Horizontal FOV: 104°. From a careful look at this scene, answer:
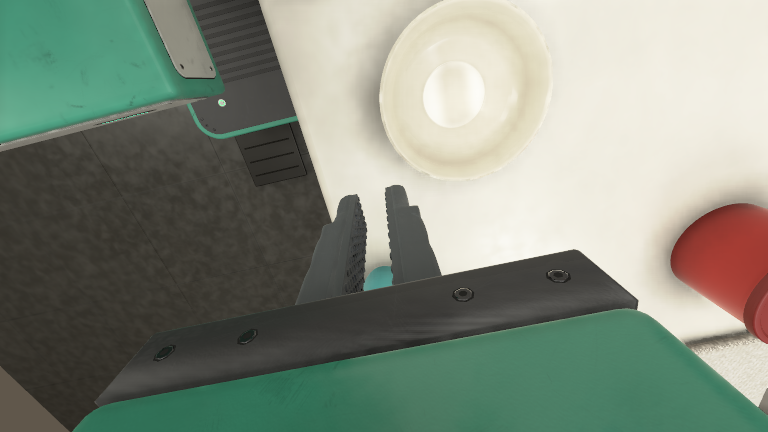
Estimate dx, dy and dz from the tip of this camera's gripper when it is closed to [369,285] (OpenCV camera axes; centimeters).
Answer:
(-1.0, 7.7, 13.0)

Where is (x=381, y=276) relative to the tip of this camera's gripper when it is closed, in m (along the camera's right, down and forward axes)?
(0.002, 0.067, 0.130)

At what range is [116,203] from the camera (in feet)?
4.15

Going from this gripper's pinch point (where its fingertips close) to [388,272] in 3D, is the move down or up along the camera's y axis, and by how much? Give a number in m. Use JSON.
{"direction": "down", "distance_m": 0.064}

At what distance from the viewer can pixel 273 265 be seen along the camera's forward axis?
1.41 m

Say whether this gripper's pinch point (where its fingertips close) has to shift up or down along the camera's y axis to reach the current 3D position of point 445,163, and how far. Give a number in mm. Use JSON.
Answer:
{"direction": "up", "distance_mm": 41}

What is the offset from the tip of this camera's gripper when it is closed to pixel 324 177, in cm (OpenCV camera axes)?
(-5.3, -3.3, 10.9)

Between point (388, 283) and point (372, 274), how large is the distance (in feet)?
0.10

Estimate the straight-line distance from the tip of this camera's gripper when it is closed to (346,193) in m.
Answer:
0.12

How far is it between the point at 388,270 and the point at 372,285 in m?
0.03

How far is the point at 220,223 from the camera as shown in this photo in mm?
1315

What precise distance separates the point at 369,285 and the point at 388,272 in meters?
0.02

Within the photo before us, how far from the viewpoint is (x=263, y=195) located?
1268 mm

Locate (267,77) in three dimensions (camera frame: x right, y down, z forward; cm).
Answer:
(-32.9, -39.1, 85.9)

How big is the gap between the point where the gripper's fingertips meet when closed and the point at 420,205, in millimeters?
131

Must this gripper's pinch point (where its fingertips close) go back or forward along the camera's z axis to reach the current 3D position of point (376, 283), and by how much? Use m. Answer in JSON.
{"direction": "forward", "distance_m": 0.122}

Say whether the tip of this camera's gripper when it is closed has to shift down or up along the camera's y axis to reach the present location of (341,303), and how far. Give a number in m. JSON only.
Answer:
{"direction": "down", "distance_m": 0.026}

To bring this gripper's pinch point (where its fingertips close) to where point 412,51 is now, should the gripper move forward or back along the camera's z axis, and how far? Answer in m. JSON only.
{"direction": "forward", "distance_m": 0.050}

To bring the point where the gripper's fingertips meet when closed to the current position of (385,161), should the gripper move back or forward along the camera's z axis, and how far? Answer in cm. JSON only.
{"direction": "forward", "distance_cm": 10.4}

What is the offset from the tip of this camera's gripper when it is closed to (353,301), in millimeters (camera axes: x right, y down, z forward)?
(-2, 25, -112)
